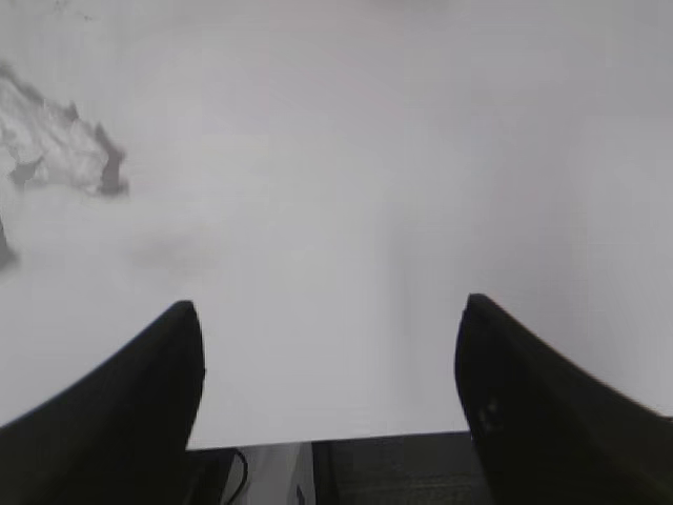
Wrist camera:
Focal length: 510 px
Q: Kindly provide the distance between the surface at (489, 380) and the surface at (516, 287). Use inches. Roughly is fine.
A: ~7 inches
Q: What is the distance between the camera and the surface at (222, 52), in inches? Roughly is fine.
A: ~10 inches
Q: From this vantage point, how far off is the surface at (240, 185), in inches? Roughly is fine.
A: ~11 inches
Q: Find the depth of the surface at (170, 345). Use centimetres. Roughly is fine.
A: ~10 centimetres
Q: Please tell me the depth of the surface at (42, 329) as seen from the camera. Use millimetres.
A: ~273 millimetres
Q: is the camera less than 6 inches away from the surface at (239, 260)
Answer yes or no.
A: No
